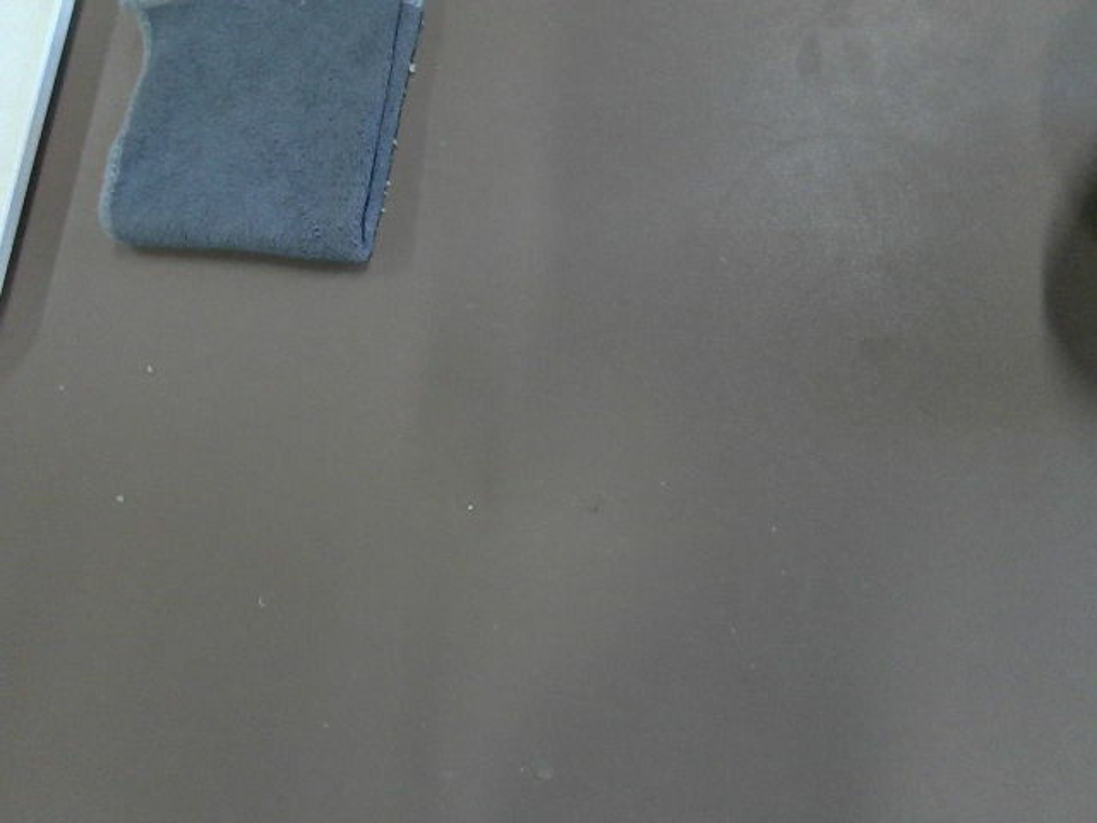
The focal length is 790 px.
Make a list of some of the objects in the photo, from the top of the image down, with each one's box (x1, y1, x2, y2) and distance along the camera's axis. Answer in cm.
- blue folded cloth: [99, 0, 422, 262]; 33.7 cm
- white board: [0, 0, 74, 286]; 37.3 cm

